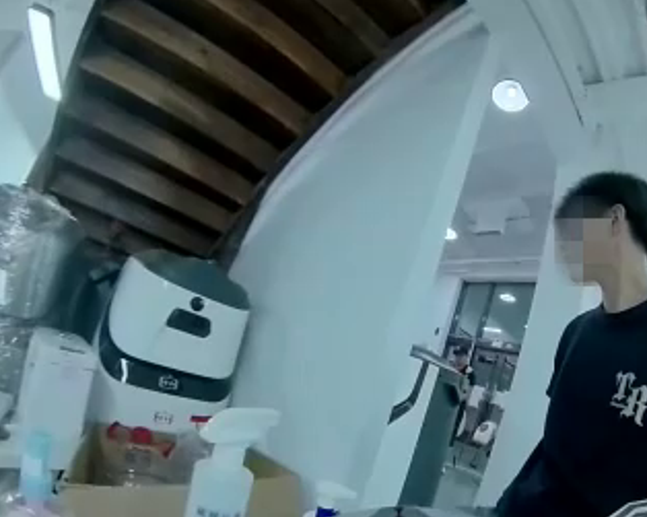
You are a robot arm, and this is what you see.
Tell me the distance between the camera and the person seen at (629,390). In centimeters, please.
35 cm
I want to know how far the surface at (382,371) is from the camera. In centimeters, please.
74 cm
20 cm: is the surface at (540,454) farther than that from the camera? Return a boolean.
True
